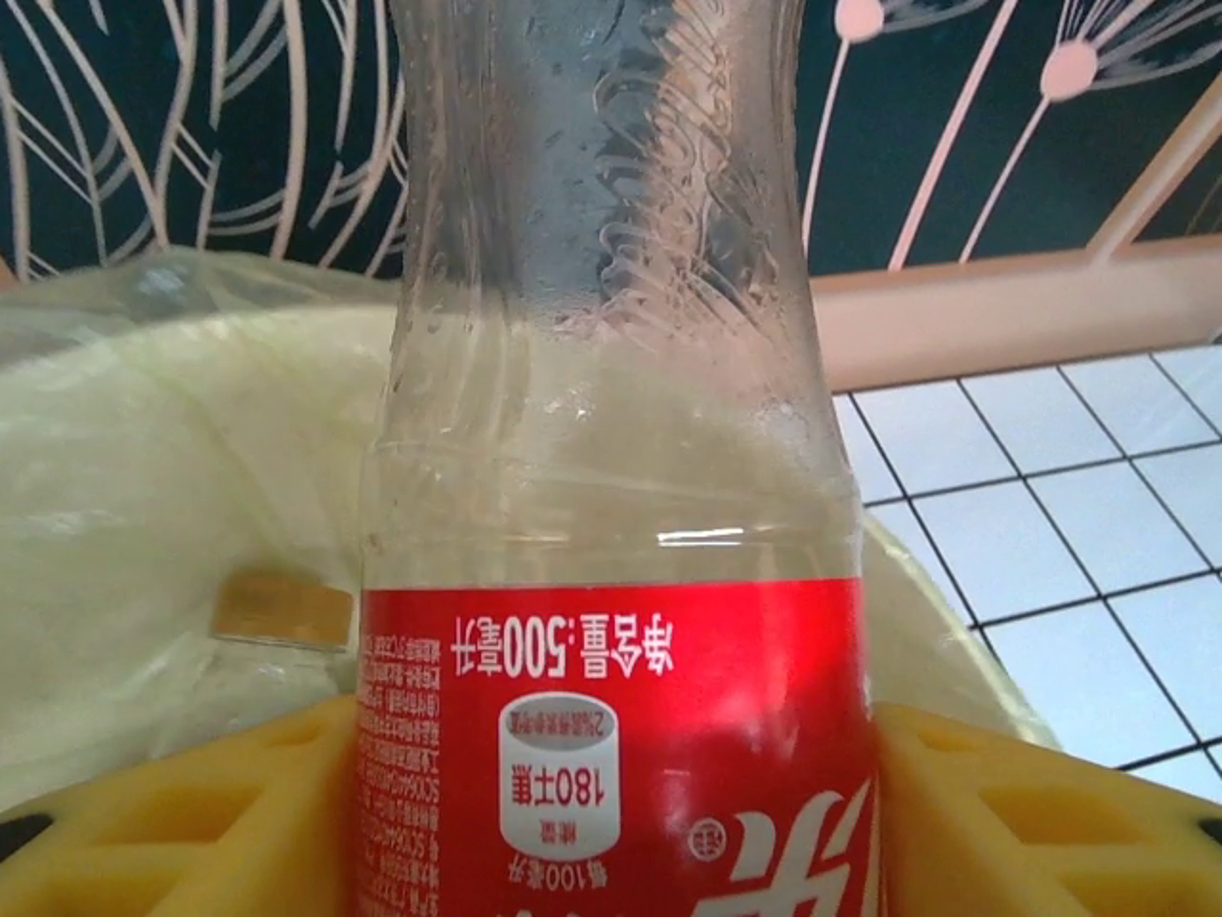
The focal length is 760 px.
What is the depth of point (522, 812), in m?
0.061
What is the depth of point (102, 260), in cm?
34.9
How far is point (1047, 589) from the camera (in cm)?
50.7
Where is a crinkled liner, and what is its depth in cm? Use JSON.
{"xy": [188, 392], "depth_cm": 17.8}
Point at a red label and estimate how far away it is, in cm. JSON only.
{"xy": [608, 749], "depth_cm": 6.1}
